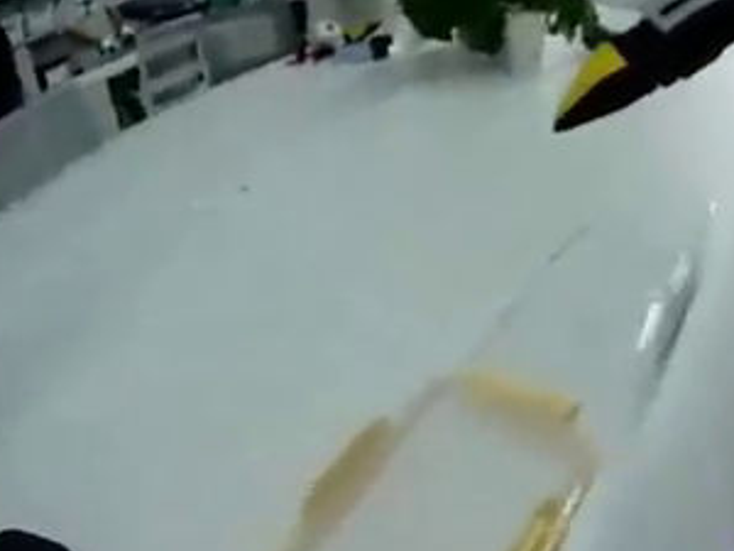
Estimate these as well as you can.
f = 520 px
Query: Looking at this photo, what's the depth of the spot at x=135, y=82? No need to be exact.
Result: 264 cm
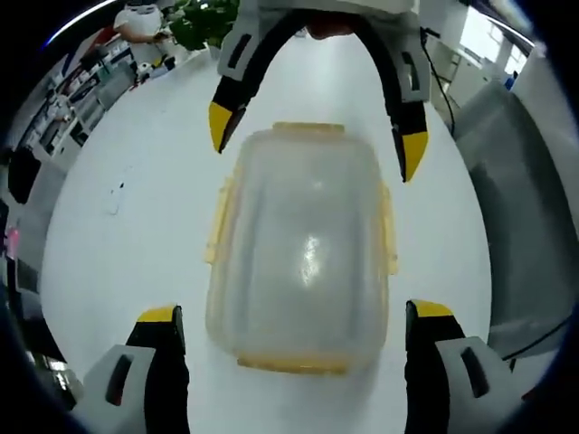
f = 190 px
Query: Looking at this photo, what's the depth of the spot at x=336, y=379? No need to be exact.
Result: 13 cm
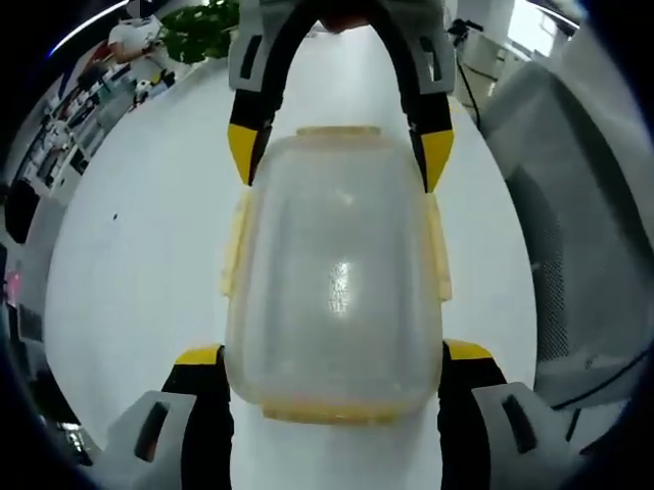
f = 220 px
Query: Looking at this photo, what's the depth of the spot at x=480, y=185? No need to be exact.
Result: 21 cm
